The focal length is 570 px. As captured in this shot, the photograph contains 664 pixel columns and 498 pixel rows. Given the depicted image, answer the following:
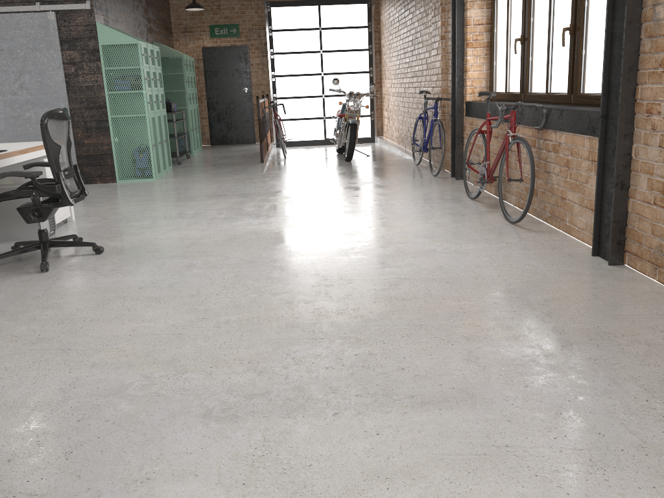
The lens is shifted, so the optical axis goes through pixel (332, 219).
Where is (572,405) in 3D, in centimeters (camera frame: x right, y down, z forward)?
(86, 66, 204)

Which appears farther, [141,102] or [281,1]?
[281,1]

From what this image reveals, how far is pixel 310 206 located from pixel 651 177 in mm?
3187

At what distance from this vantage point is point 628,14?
10.5 ft

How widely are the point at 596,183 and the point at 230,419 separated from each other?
107 inches

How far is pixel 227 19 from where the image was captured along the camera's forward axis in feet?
40.1

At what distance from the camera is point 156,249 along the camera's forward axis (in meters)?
4.37

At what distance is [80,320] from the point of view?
3.03 m

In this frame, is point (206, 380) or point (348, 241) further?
point (348, 241)

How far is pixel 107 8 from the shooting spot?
7888 mm

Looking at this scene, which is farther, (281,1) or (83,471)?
(281,1)

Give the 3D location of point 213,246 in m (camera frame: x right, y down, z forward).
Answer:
(-0.90, 0.20, 4.37)

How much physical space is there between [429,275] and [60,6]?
6311 millimetres

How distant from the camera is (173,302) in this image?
3236mm

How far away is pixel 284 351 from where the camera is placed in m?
2.57

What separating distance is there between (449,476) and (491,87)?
5.41 metres

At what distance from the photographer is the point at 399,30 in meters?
10.3

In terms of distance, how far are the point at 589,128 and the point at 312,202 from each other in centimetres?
284

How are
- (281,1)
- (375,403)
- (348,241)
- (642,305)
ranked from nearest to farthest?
(375,403), (642,305), (348,241), (281,1)

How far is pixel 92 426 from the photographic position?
2.05 metres

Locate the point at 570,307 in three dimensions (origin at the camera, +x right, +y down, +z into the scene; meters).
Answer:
(1.21, 0.44, 2.92)

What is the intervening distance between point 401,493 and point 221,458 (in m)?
0.59

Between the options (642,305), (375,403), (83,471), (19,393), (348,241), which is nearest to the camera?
(83,471)
